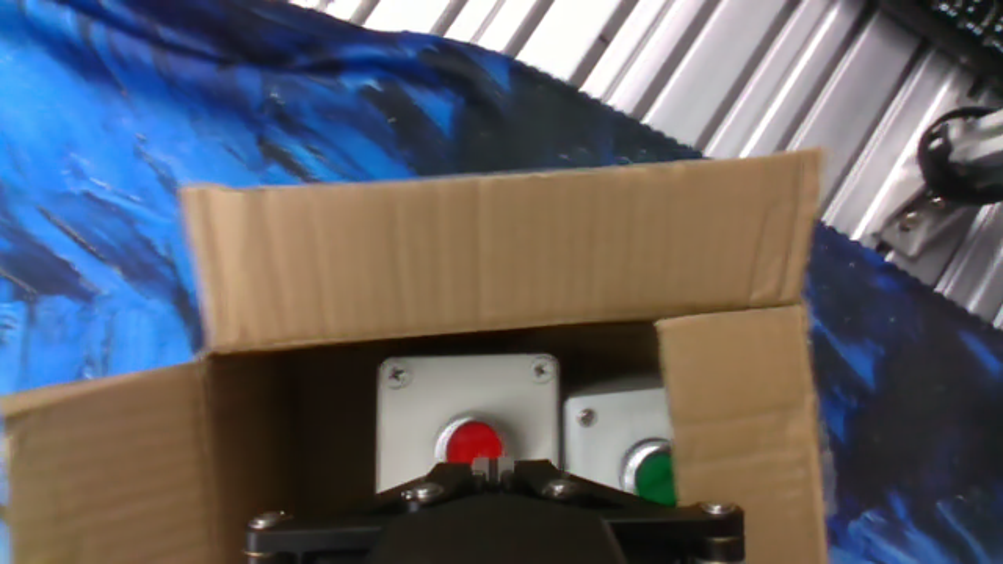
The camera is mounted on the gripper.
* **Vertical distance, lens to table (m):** 0.388
